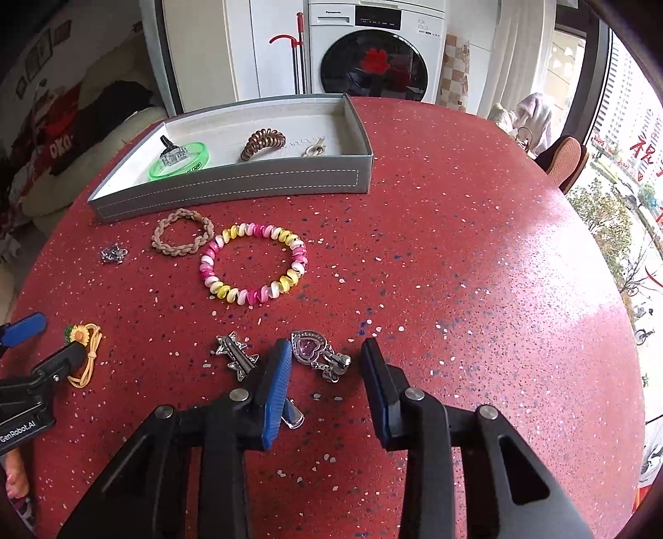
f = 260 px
Compute the depth of pixel (234, 352) in camera coordinates.
Approx. 124 mm
Compute the depth of pixel (380, 252) in camera coordinates.
Approx. 168 mm
Compute the depth of pixel (269, 462) in camera coordinates.
Approx. 98 mm
Compute the depth of pixel (382, 421) in camera coordinates.
Approx. 68 mm
Compute the depth of pixel (431, 75) in camera coordinates.
Approx. 811 mm
Compute the depth of pixel (334, 305) in camera coordinates.
Approx. 146 mm
